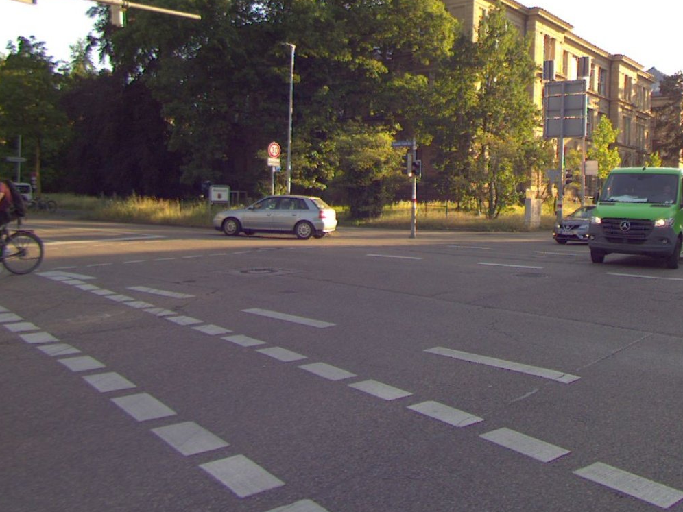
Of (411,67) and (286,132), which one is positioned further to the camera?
(411,67)

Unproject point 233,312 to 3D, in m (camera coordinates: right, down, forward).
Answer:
(-1.25, 0.63, 8.26)

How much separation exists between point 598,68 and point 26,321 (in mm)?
69102

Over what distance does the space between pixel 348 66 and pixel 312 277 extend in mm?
37036

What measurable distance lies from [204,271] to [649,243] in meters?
9.34

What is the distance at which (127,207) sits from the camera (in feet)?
113

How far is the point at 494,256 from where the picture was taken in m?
15.4

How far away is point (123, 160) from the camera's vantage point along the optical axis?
172 ft

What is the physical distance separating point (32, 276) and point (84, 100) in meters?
45.7

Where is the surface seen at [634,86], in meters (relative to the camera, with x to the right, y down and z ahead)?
(34.32, -19.09, 74.73)

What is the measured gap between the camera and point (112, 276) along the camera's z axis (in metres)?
11.5

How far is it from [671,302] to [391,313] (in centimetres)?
413

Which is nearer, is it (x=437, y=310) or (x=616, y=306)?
(x=437, y=310)

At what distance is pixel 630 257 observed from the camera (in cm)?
1573

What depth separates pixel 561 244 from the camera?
2040cm

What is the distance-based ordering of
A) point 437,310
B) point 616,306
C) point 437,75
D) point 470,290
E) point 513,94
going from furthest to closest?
point 437,75
point 513,94
point 470,290
point 616,306
point 437,310

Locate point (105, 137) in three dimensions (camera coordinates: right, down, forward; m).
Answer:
(-17.62, -8.65, 52.55)

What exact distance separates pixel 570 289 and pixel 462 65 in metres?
31.8

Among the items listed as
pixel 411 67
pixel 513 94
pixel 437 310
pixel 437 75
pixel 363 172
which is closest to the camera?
pixel 437 310

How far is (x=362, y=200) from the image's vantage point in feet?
107

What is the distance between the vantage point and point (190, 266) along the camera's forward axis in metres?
13.0

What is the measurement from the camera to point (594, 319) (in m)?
7.88

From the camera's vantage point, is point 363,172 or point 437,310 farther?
point 363,172
